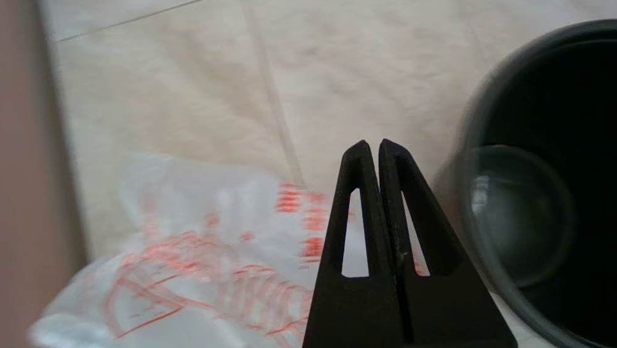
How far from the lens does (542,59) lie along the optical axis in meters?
0.295

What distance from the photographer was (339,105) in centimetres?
58.6

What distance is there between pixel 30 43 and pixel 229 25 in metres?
0.280

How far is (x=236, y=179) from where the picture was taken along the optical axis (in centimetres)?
44.9

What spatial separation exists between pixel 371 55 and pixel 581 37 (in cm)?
33.2

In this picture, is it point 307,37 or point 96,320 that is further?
point 307,37

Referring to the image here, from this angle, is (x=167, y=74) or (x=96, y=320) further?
(x=167, y=74)

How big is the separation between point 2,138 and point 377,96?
0.473 meters

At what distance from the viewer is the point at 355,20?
1.991 feet

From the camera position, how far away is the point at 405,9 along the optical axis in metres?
0.601

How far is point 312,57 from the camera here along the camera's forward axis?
0.603 m

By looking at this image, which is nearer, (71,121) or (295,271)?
(295,271)

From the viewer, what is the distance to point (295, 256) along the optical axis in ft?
1.342

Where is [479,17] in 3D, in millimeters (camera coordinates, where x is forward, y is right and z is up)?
(581, 254, 232)

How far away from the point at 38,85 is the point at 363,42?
46.3 cm

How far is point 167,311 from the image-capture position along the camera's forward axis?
477 millimetres

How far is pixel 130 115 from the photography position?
60.9 cm

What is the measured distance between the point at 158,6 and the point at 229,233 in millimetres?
402

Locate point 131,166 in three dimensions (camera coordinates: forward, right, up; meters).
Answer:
(0.583, -0.243, 0.011)

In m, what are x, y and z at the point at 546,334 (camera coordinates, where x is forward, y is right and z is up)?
(0.234, 0.145, -0.097)

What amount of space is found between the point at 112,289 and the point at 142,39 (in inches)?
14.42
